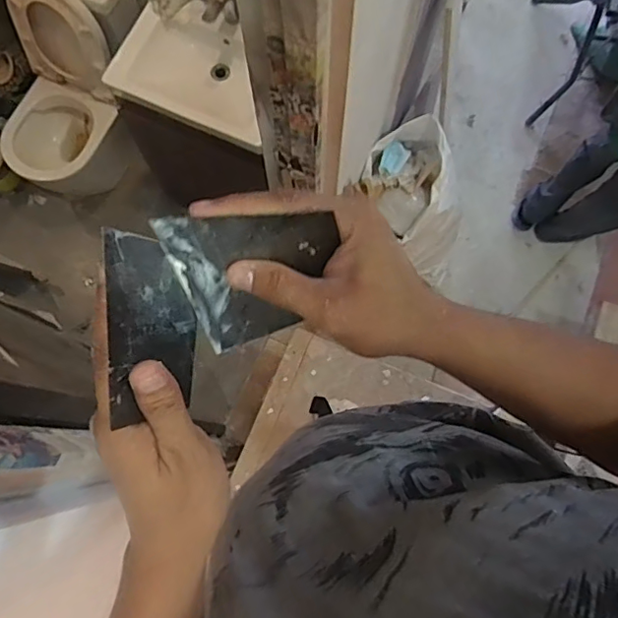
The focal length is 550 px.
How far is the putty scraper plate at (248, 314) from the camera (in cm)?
33.3
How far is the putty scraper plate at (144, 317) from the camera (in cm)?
30.9
